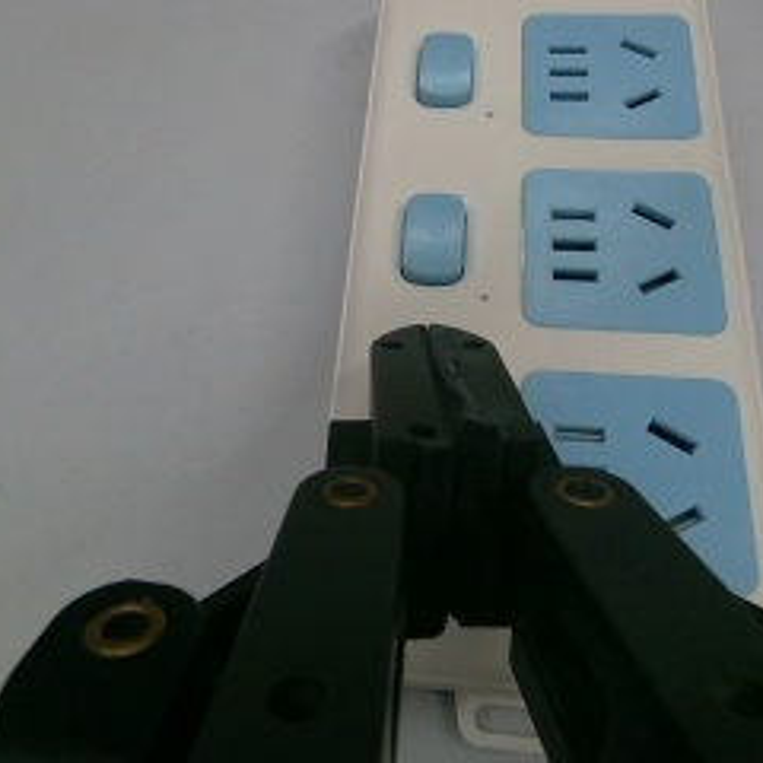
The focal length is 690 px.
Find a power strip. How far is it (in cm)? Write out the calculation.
Location: (554, 224)
Edges: (348, 305), (748, 305)
Apparent size = 748 - 348 = 400 px
Real size ≈ 6.9 cm
Distance = focal length × real size / apparent size = 690 × 6.9 / 400 = 11.9 cm
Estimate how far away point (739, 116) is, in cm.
16.9
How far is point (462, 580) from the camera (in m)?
0.079
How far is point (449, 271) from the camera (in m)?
0.122
